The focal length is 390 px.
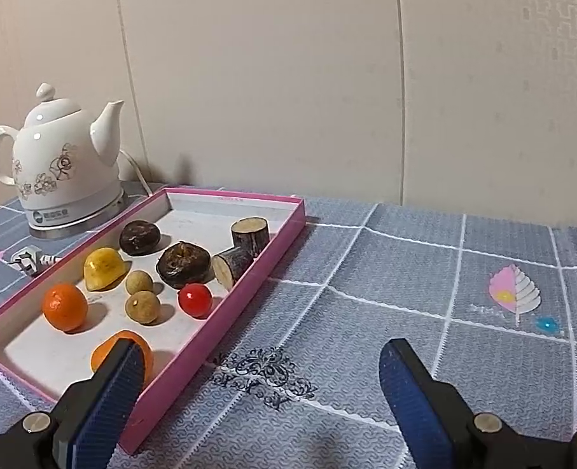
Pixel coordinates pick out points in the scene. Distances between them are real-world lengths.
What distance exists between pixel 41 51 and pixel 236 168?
469mm

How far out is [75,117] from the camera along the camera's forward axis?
0.436 m

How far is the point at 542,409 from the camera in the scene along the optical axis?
0.191 m

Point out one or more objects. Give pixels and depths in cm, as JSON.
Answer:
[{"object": "tablecloth", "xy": [492, 364], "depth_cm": 23.1}]

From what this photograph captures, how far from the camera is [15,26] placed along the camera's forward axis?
572 mm

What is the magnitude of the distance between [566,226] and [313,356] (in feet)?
1.116

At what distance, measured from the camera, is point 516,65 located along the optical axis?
0.328 m

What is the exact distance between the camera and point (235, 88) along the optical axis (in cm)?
47.5

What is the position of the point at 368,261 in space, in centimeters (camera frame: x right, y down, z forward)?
(7.3, 2.4, 35.3)

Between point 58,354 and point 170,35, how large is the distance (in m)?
0.424

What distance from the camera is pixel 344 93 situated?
1.389ft

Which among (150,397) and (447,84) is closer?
(150,397)

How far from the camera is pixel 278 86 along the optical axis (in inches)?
17.74

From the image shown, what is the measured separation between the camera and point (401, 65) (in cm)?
38.2

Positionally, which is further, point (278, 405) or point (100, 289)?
point (100, 289)

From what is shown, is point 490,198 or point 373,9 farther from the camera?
point 490,198

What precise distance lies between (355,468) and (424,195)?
1.098ft

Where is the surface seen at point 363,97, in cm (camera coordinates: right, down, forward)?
(8.6, -15.4, 41.6)
